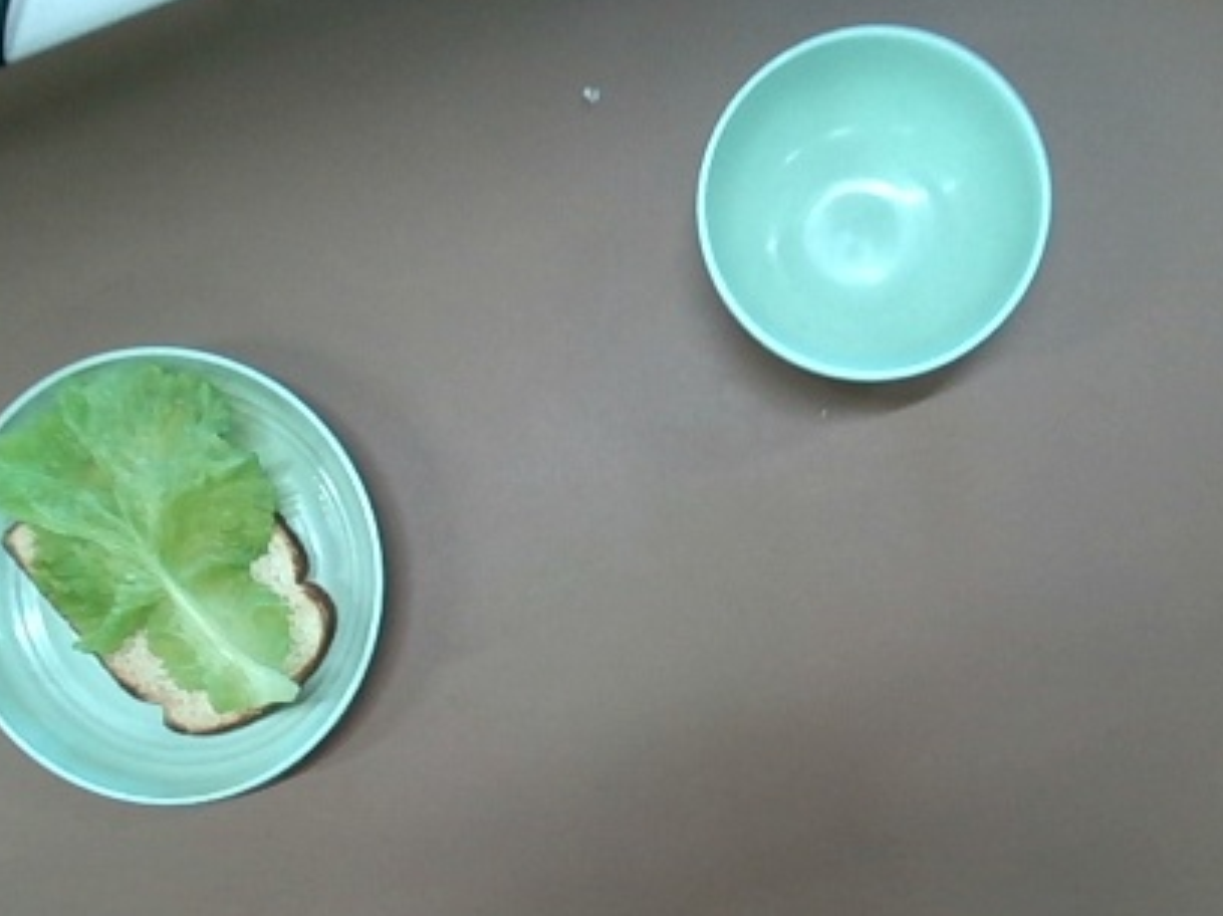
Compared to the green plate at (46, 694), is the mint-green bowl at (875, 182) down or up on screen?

up

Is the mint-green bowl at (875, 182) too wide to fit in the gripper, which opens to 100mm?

yes

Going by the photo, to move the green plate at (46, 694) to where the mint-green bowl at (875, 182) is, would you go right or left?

right

